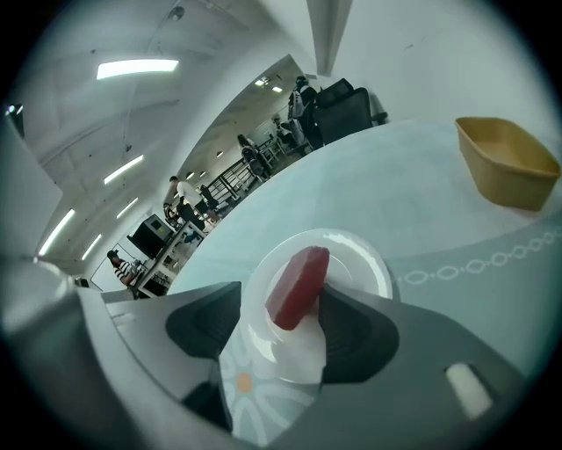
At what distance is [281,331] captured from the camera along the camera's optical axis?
0.104 m

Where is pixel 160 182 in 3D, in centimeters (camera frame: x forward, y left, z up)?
(449.7, 530.0, 177.0)

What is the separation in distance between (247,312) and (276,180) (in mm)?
458

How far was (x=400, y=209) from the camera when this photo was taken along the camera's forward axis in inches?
4.93

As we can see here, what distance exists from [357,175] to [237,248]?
0.941 ft

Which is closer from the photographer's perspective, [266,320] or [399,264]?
[399,264]

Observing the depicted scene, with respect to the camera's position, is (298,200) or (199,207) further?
(199,207)

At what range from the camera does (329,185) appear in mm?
252

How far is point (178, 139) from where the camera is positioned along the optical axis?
9.729 ft

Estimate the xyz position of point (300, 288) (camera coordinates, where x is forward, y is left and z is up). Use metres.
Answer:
(0.079, -0.012, -0.042)

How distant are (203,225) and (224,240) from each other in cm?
322.1

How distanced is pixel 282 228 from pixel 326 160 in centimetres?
26.8

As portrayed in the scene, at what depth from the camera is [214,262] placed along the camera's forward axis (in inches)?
11.68

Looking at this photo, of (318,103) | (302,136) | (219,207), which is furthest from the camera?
(219,207)

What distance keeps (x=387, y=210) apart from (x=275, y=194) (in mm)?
303

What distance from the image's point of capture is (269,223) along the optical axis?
28.0cm

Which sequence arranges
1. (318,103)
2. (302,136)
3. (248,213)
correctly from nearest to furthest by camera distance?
(248,213)
(318,103)
(302,136)

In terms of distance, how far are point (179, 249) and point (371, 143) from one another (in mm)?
4425

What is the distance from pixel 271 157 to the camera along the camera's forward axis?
5173mm

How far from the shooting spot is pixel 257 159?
3.331 m

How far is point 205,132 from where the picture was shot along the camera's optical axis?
280.3 centimetres

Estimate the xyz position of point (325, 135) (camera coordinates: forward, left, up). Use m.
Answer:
(1.082, -0.410, 0.813)
